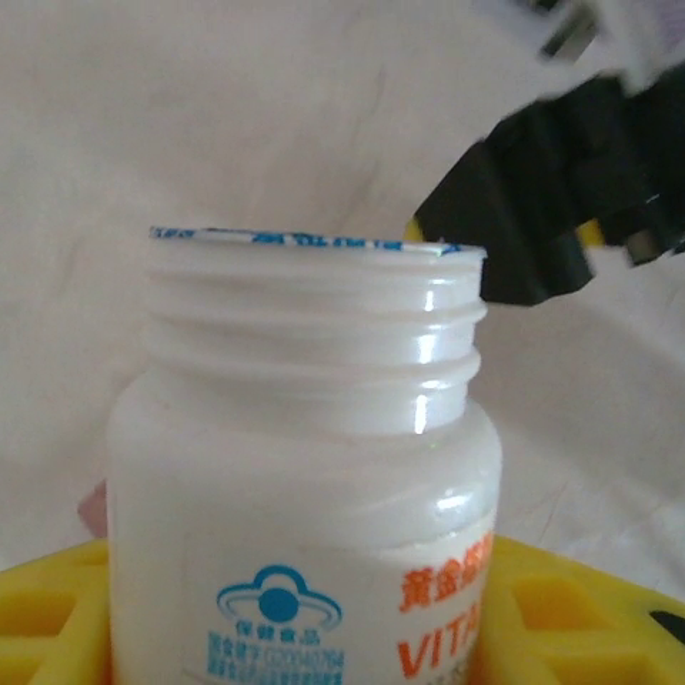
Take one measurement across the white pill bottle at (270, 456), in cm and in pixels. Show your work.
Real size ≈ 4.2 cm
Opposite edges: (112, 456), (500, 456)
Size in pixels = 500 − 112 = 388 px
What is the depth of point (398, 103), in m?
0.434
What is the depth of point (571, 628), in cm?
6.6
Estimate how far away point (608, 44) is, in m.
0.532
